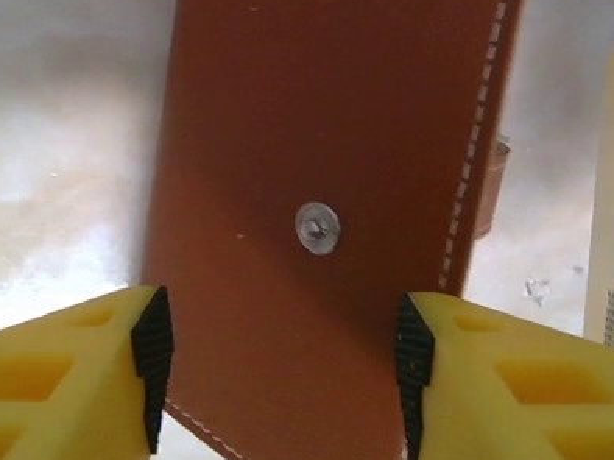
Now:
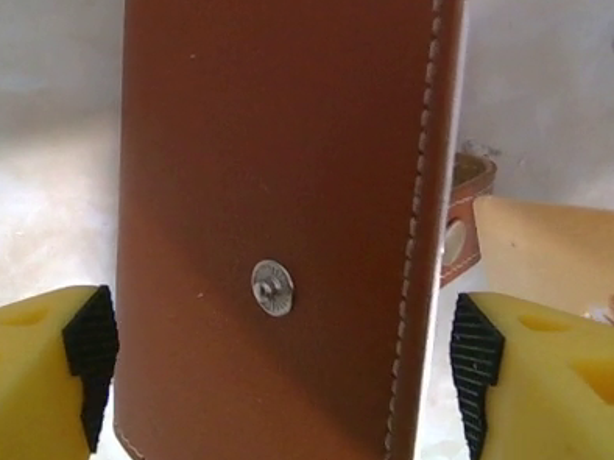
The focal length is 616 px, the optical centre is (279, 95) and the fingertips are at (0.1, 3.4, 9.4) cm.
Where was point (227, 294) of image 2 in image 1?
[269, 234]
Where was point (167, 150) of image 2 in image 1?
[221, 97]
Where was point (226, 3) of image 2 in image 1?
out of view
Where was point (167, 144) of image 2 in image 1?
[222, 91]
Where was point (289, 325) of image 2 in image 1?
[332, 264]
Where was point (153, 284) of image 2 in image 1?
[192, 226]
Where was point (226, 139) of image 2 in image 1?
[287, 87]
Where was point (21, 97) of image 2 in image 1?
[70, 41]
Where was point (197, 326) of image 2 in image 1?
[238, 266]
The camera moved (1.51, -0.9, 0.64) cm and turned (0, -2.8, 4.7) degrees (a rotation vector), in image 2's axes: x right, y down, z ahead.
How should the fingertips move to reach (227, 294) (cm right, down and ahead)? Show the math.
Same point in image 1: (269, 234)
Lens distortion: small
With the camera's turn undone = (269, 234) rotated by (0, 2.8, -4.7) degrees = (311, 233)
Parallax in x = 311 - 227 = 84 px
Pixels from centre = 311 - 279 = 32 px
Depth = (focal length · move right - pixels from centre · move ahead) / parallax = (616 · 1.51 - 32 · 0.64) / 84 = (930.16 - 20.48) / 84 = 909.68 / 84 = 10.8 cm
Right of the camera = (x - centre x) · depth / focal length = (227 - 279) · 10.8 / 616 = -0.9 cm
Down from the camera = (y - centre y) · depth / focal length = (294 - 95) · 10.8 / 616 = 3.5 cm
Offset = (right, down, depth) - fingertips = (-0.9, 3.5, 10.8) - (0.1, 3.4, 9.4) = (-1.0, 0.1, 1.4) cm
If I closed now, would that point be between the fingertips? maybe
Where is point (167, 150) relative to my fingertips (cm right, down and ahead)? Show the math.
Same point in image 1: (221, 97)
Lens distortion: small
With the camera's turn undone = (221, 97) rotated by (0, 2.8, -4.7) degrees = (252, 100)
Parallax in x = 252 - 167 = 85 px
Pixels from centre = 252 - 279 = -27 px
Depth = (focal length · move right - pixels from centre · move ahead) / parallax = (616 · 1.51 - (-27) · 0.64) / 85 = (930.16 - (-17.28)) / 85 = 947.44 / 85 = 11.1 cm
Right of the camera = (x - centre x) · depth / focal length = (167 - 279) · 11.1 / 616 = -2.0 cm
Down from the camera = (y - centre y) · depth / focal length = (150 - 95) · 11.1 / 616 = 1.0 cm
Offset = (right, down, depth) - fingertips = (-2.0, 1.0, 11.1) - (0.1, 3.4, 9.4) = (-2.1, -2.4, 1.7) cm
If I closed now, would that point be between the fingertips? no
